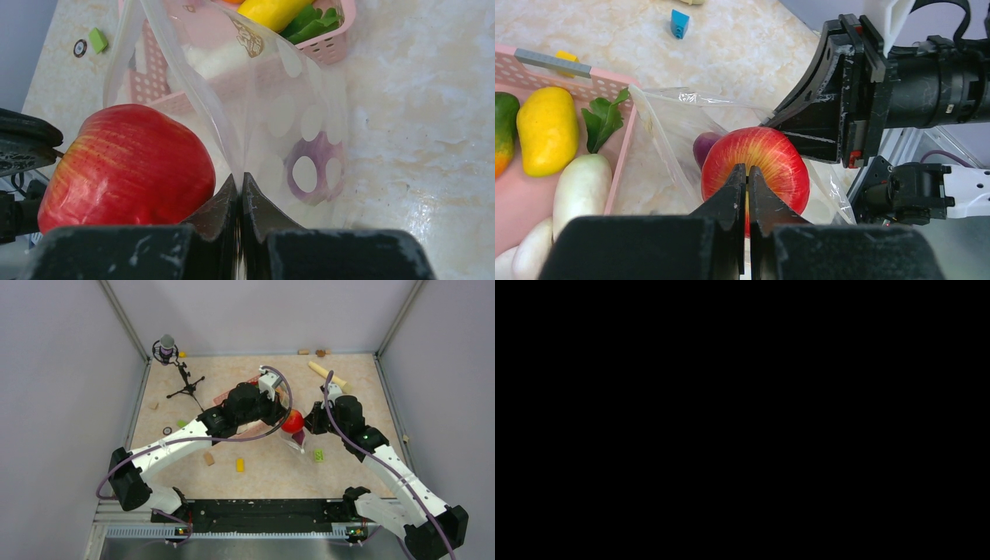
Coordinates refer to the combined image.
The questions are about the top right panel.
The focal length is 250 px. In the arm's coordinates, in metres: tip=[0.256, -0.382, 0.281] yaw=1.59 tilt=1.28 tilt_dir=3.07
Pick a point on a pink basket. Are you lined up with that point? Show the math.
Pink basket: at (608, 89)
Going straight down, the gripper lands at: (693, 216)
Gap right in the picture ≈ -0.135 m
Gap up in the picture ≈ 0.155 m
Picture right, in the arm's axes = (cos(yaw), sin(yaw)) = (cos(1.59), sin(1.59)) = (-0.019, 1.000)
Picture up, in the arm's axes = (-sin(yaw), cos(yaw)) = (-1.000, -0.019)
Move = gap right * picture right + gap up * picture up = -0.135 * (-0.019, 1.000) + 0.155 * (-1.000, -0.019) = (-0.152, -0.138) m
Target = tip + move = (0.256, -0.382) + (-0.152, -0.138) = (0.104, -0.520) m
Distance to move = sqrt((-0.152)^2 + (-0.138)^2) = 0.205 m
Lined up (within 0.02 m)? 0.205 >= 0.02, so no
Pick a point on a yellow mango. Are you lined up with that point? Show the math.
Yellow mango: at (547, 131)
Going straight down, the gripper lands at: (693, 216)
Gap right in the picture ≈ -0.191 m
Gap up in the picture ≈ 0.085 m
Picture right, in the arm's axes = (cos(yaw), sin(yaw)) = (cos(1.59), sin(1.59)) = (-0.019, 1.000)
Picture up, in the arm's axes = (-sin(yaw), cos(yaw)) = (-1.000, -0.019)
Move = gap right * picture right + gap up * picture up = -0.191 * (-0.019, 1.000) + 0.085 * (-1.000, -0.019) = (-0.081, -0.193) m
Target = tip + move = (0.256, -0.382) + (-0.081, -0.193) = (0.175, -0.575) m
Distance to move = sqrt((-0.081)^2 + (-0.193)^2) = 0.209 m
Lined up (within 0.02 m)? 0.209 >= 0.02, so no
